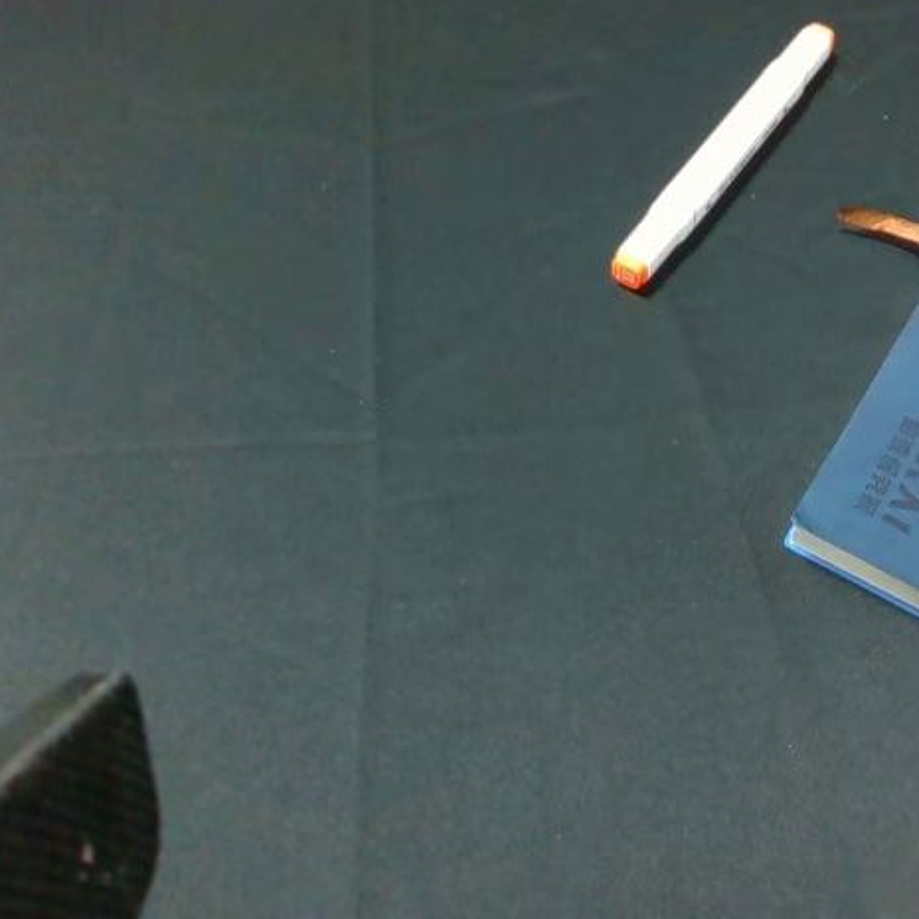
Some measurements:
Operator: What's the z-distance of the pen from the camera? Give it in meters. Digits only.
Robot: 0.465
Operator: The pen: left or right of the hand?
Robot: right
